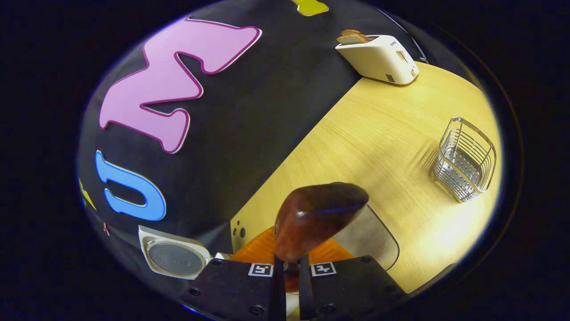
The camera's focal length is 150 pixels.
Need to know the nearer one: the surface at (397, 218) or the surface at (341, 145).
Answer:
the surface at (397, 218)
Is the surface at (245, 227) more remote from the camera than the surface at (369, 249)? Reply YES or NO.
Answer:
YES
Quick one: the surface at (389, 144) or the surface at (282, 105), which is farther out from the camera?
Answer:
the surface at (282, 105)
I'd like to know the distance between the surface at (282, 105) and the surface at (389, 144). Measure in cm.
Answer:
27.8cm
